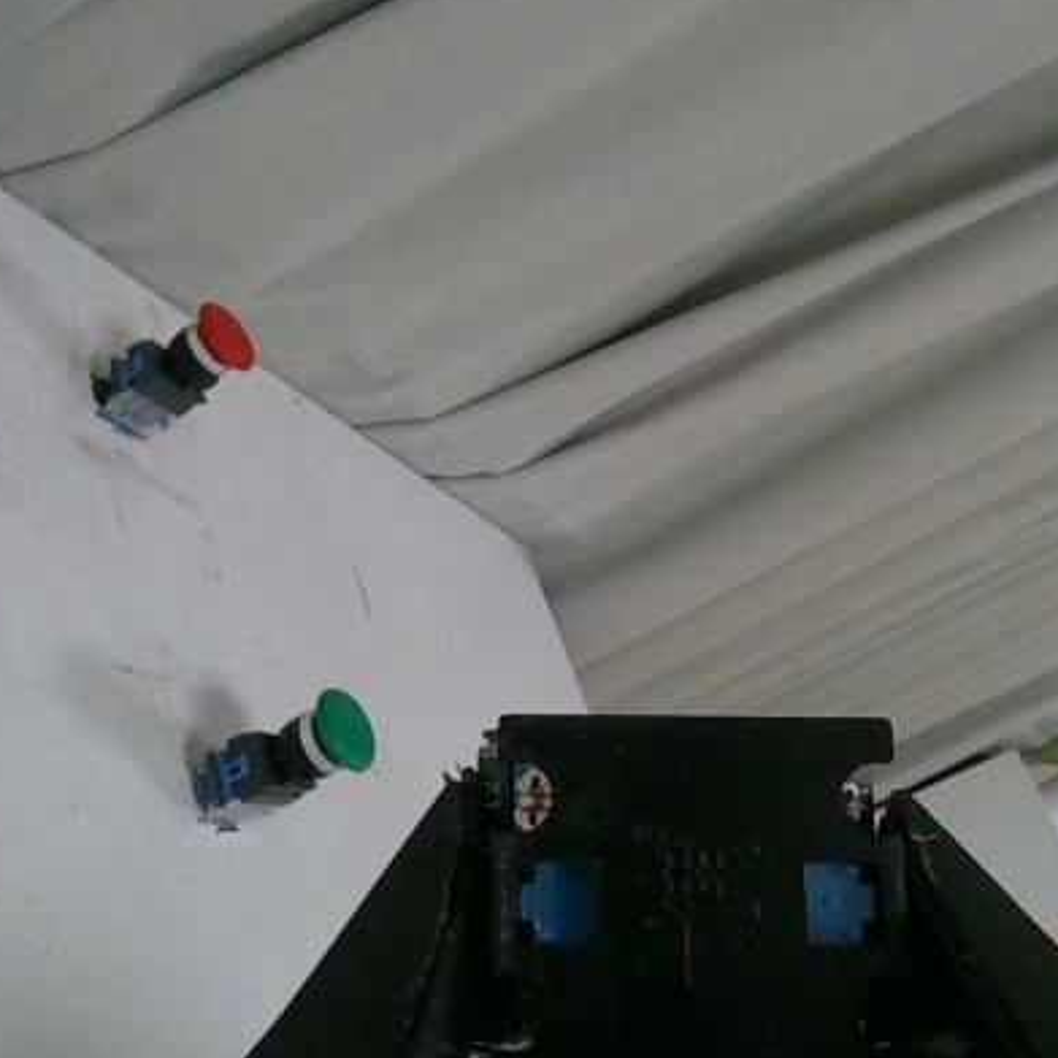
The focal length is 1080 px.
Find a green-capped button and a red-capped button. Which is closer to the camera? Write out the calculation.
Green-capped button: at (339, 721), depth ≈ 46.3 cm
Red-capped button: at (225, 339), depth ≈ 53.0 cm
Comparison: 46.3 < 53.0
Answer: green-capped button
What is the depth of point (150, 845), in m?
0.421
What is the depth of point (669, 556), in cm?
110.4
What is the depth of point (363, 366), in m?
0.739
